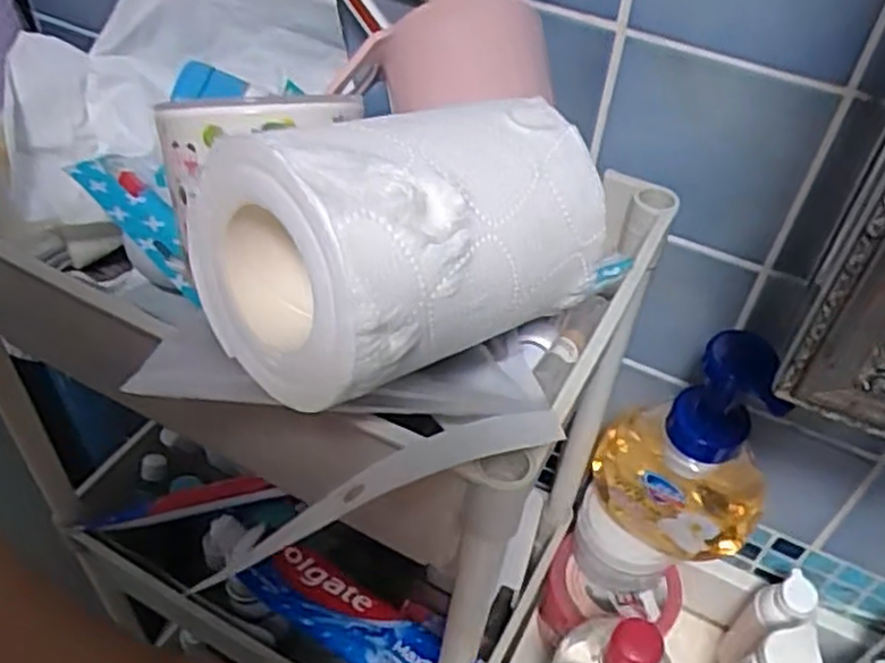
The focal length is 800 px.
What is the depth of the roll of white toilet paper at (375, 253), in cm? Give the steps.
Edges: (186, 245), (604, 245)
Real size ≈ 12.9 cm
Apparent size = 604 - 186 = 418 px
Depth = focal length × real size / apparent size = 800 × 12.9 / 418 = 24.7 cm
